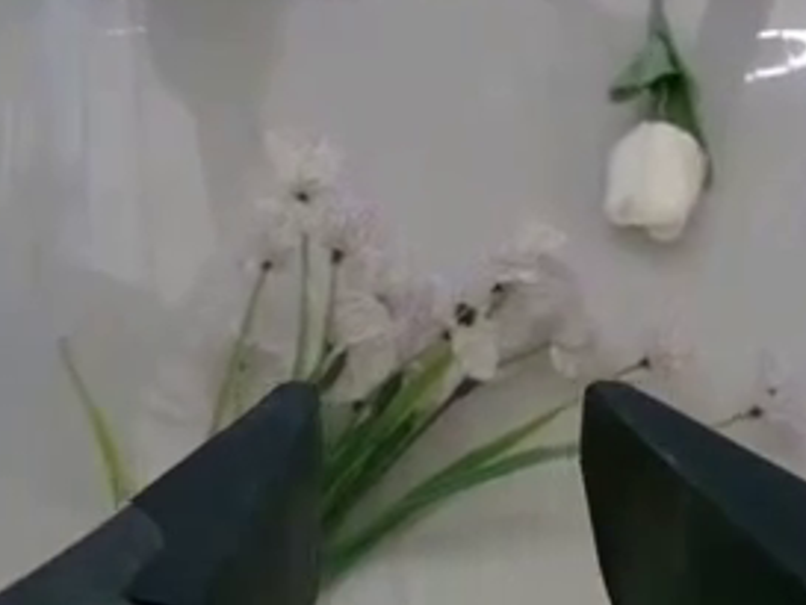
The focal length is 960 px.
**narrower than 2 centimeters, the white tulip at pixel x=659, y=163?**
no

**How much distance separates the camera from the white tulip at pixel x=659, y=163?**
36.0 centimeters

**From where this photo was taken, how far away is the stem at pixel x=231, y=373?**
33.4 centimeters

